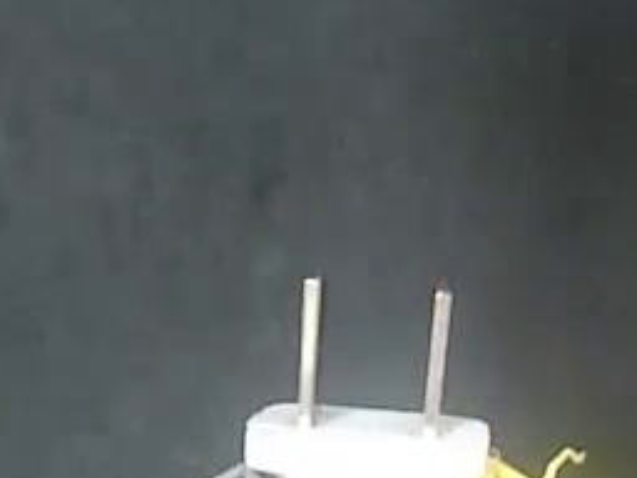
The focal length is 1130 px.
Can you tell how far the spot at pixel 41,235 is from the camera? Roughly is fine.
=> 192mm.
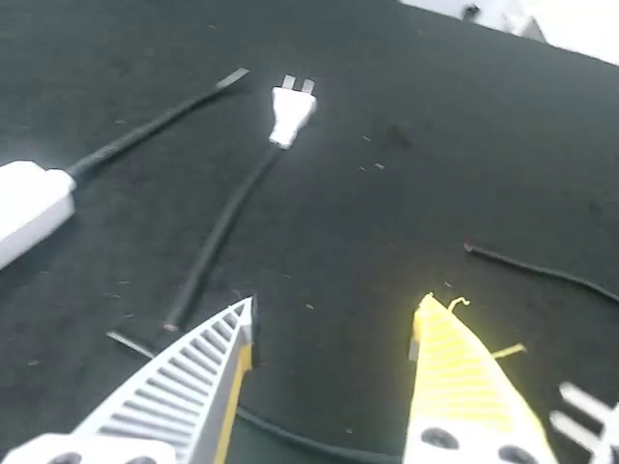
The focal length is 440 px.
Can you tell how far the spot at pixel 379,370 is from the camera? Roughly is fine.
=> 204mm.
